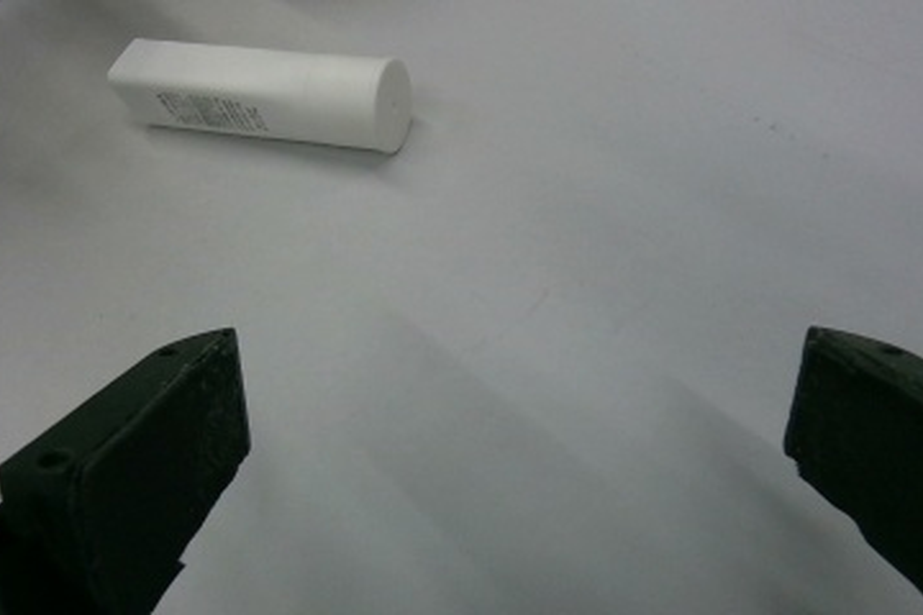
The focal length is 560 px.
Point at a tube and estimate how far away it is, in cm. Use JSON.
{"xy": [260, 98], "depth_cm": 15.3}
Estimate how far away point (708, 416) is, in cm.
11.7
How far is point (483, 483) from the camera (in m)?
0.12
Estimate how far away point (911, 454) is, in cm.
6.5
